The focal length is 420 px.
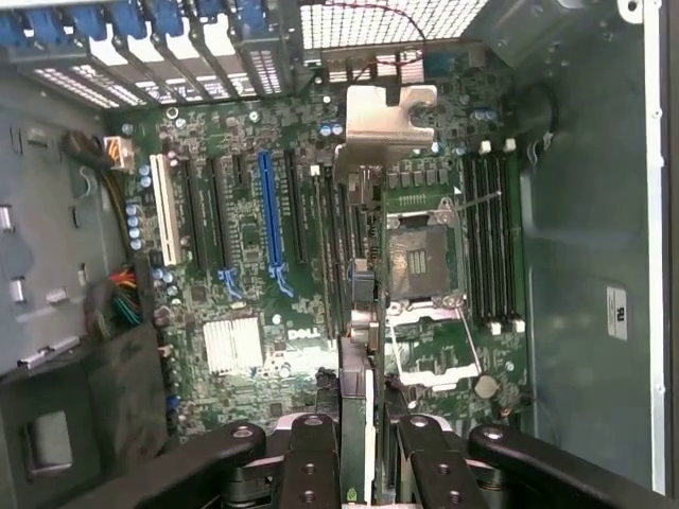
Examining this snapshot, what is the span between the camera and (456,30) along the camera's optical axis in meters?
0.283

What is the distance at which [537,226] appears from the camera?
1.079 feet

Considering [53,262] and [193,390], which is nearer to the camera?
[53,262]

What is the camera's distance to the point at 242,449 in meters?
0.092

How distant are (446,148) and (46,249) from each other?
0.291 metres

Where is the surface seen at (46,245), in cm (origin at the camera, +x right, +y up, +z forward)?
(-17.4, 0.8, 24.5)

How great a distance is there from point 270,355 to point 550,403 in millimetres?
230

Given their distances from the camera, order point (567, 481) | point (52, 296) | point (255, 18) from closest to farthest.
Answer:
point (567, 481) → point (255, 18) → point (52, 296)

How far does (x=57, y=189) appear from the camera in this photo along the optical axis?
262 mm

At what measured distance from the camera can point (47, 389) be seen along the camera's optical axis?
0.214 m

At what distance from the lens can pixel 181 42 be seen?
0.223m

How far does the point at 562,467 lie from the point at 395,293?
0.263m

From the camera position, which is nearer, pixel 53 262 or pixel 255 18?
pixel 255 18

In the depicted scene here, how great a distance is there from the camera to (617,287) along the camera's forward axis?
235mm

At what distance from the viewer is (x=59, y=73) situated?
23.8cm

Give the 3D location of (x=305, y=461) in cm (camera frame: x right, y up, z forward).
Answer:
(-0.7, -4.2, 8.6)

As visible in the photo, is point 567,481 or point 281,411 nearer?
point 567,481

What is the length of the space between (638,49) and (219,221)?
0.922 feet

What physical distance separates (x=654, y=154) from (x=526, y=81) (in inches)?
5.61

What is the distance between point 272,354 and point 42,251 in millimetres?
180

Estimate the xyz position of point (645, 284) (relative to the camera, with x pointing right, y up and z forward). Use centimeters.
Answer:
(15.6, -1.3, 21.0)

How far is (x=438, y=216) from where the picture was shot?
0.341 metres

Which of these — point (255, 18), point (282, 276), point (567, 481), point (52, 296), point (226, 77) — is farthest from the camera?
point (282, 276)
